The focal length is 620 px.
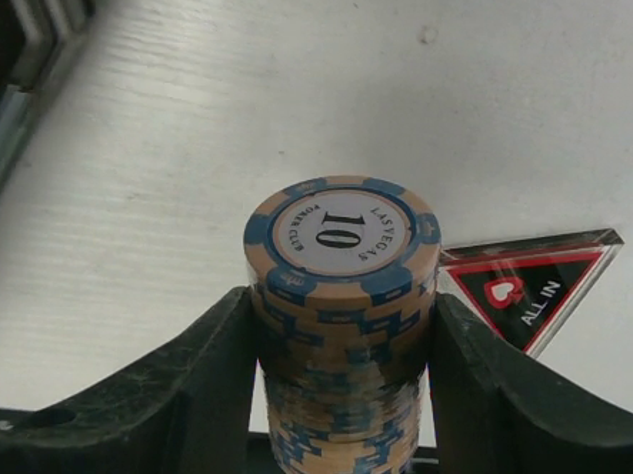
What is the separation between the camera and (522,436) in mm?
67

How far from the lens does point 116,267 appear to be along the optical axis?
0.221m

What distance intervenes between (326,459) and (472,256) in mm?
101

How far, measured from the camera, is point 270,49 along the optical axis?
181 millimetres

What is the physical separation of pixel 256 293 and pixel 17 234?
0.404 feet

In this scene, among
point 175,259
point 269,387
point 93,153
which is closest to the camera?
point 269,387

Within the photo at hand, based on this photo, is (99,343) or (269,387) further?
(99,343)

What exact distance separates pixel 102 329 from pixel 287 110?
0.363 ft

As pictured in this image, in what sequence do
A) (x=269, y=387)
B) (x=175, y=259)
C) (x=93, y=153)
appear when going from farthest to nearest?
(x=175, y=259), (x=93, y=153), (x=269, y=387)

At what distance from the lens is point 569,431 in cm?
6.3

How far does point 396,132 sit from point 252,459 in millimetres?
170

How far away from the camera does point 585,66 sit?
18.6cm

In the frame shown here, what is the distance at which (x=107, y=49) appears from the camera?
180 mm

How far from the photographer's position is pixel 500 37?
0.181m

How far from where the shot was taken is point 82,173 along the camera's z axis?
7.90 inches

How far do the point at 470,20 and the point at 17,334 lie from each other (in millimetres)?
193

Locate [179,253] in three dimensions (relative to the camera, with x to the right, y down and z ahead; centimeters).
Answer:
(-4.7, 0.6, 21.9)

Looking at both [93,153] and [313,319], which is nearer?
[313,319]

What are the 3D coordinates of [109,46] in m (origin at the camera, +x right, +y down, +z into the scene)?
(-0.059, -0.055, 0.179)

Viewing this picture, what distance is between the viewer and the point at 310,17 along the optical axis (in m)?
0.176

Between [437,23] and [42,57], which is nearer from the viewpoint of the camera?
[42,57]

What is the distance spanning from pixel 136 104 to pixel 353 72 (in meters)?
0.066

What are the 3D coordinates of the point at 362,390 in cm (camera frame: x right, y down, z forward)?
(1.0, 3.2, 12.9)
